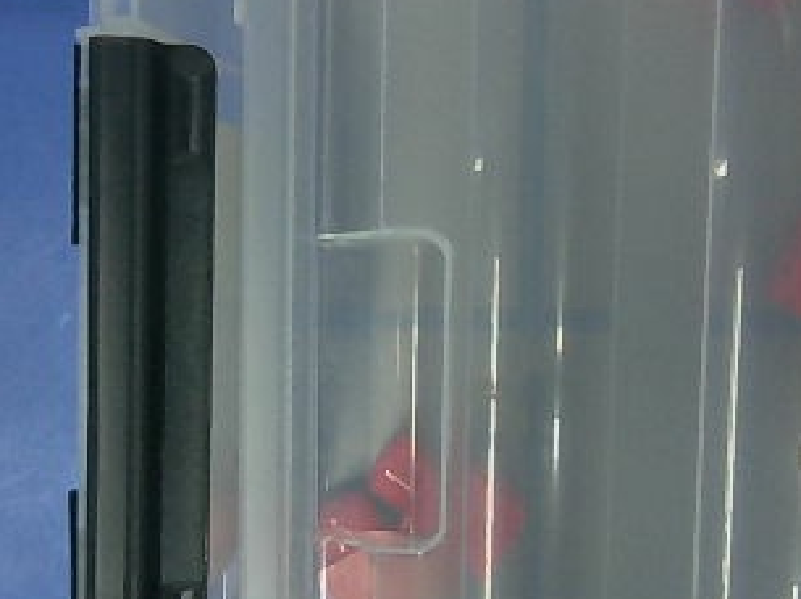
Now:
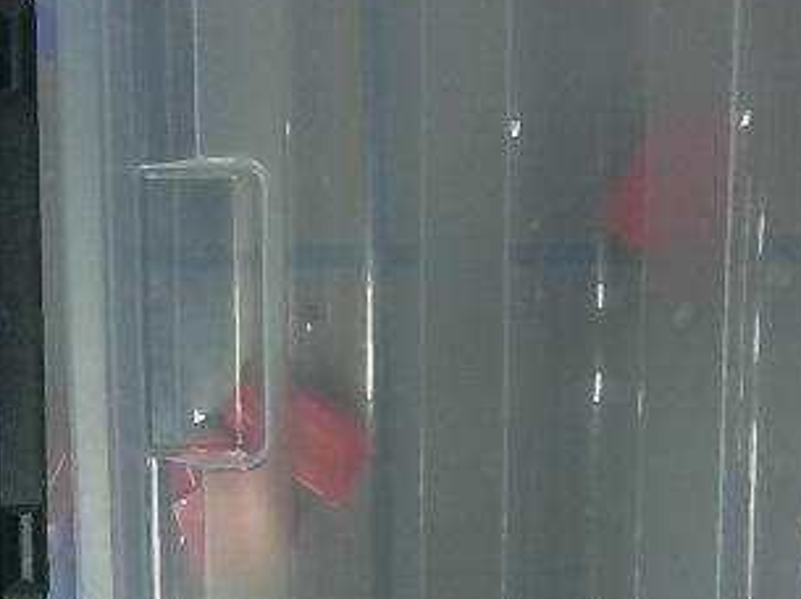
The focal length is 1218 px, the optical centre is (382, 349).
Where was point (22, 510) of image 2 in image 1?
[183, 587]
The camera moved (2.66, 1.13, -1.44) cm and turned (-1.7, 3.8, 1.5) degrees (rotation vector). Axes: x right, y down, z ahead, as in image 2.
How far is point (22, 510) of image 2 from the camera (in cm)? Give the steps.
Match in image 1: (183, 587)
Lens distortion: small
With the camera's turn undone = (183, 587) rotated by (1.7, -3.8, -1.5) degrees = (106, 559)
Shift in x = 106 − 22 = 84 px
Pixels from centre = 106 − 382 = -276 px
Depth = (focal length × move right − pixels from centre × move ahead) / shift = (1218 × 2.66 − (-276) × (-1.44)) / 84 = (3239.88 − 397.44) / 84 = 2842.44 / 84 = 33.8 cm
